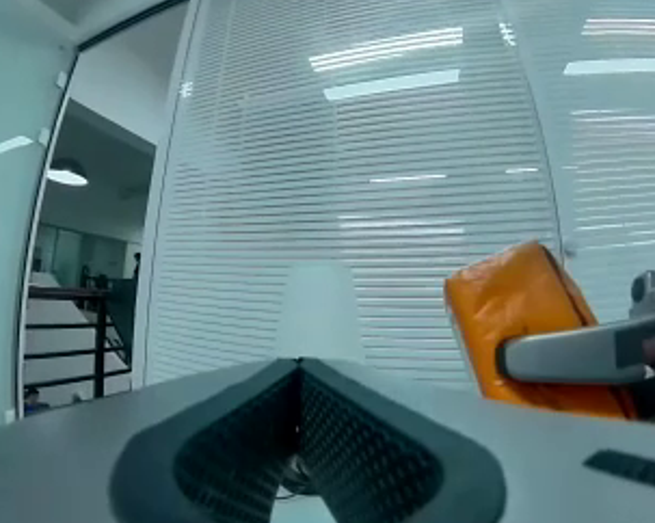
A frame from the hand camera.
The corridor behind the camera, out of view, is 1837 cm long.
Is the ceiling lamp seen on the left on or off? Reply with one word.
On
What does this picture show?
A robot's-eye view of an indoor space with glass panels and blinds, dark gripper fingers in front, and an orange item by a grey gripper arm on the right.
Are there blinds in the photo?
Yes, there are blinds behind the glass.
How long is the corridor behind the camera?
The corridor behind the camera is 1837 cm long.
How far off is the packet at (522, 307) from whoever took this picture, in mm?
199 mm
